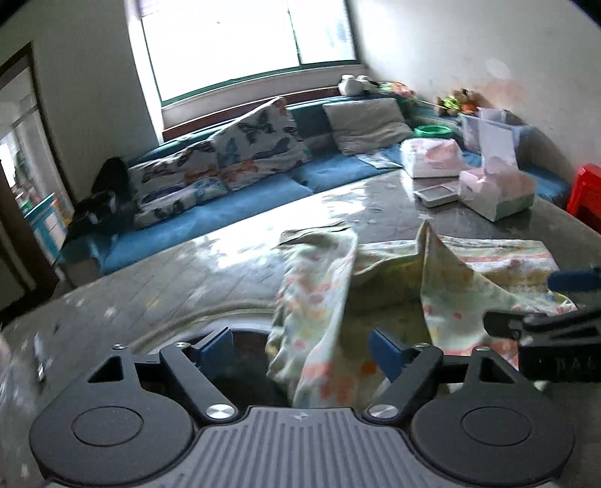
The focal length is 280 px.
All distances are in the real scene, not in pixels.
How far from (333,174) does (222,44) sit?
1.874 meters

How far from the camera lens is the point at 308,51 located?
2226 millimetres

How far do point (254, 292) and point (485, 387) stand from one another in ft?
0.926

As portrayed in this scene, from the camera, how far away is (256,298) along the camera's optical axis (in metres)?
0.314

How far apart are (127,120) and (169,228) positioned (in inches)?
38.03

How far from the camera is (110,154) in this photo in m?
1.500

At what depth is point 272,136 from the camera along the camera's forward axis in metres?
1.666

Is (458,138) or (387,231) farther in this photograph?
(458,138)

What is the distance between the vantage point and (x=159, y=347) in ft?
0.900

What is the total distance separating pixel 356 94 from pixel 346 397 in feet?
7.411

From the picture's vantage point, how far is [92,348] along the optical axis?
28.3 cm

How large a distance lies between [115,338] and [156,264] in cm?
15.7

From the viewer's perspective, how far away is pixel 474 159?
4.413 feet

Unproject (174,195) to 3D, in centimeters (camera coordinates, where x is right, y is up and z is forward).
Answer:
(-76.1, 41.0, 149.1)

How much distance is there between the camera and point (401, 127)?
176.2cm

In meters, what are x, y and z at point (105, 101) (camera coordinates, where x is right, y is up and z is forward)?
(-1.355, 1.121, 1.301)

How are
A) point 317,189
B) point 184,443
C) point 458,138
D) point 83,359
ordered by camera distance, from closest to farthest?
point 184,443, point 83,359, point 317,189, point 458,138

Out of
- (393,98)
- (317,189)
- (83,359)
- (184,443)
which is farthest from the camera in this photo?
(393,98)

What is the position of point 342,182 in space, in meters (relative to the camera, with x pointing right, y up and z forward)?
(0.208, 0.428, 1.395)

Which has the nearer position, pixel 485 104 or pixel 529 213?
pixel 529 213

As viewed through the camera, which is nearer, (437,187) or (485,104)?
(437,187)

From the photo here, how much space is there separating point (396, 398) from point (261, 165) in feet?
5.689

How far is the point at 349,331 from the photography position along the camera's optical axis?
0.243 meters
